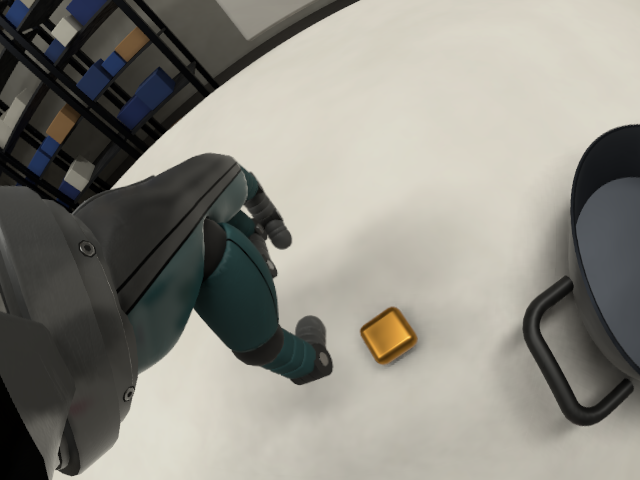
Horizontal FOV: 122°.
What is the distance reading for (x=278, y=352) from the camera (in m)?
0.112

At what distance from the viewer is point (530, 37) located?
0.256m

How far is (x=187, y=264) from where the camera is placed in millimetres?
69

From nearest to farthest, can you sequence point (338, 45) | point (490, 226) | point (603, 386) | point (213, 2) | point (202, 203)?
point (202, 203), point (603, 386), point (490, 226), point (338, 45), point (213, 2)

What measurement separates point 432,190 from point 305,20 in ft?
11.848

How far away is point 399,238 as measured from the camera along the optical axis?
0.226 meters

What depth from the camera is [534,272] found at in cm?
16.5

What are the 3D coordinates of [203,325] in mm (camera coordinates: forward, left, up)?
(278, 117, -86)

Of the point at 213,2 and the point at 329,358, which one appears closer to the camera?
the point at 329,358

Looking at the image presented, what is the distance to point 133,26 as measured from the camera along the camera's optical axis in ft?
7.490

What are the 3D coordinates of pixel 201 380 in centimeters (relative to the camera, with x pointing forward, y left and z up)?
(24.8, 11.2, -13.3)

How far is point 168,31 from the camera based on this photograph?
1722 millimetres

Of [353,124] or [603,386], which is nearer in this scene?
[603,386]

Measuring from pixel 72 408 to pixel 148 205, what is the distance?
50 millimetres

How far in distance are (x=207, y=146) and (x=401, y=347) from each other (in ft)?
1.406

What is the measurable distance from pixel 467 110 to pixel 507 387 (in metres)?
0.244

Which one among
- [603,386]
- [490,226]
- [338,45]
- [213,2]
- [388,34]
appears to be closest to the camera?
[603,386]

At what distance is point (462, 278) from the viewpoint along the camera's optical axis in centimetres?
18.9

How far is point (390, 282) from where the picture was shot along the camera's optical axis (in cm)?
21.3

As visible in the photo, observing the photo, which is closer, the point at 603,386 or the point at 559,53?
the point at 603,386

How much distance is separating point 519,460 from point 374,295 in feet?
0.509

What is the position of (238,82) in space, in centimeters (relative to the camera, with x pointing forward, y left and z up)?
(54.3, 16.7, 32.3)

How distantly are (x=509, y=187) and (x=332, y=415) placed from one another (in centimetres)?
21.5
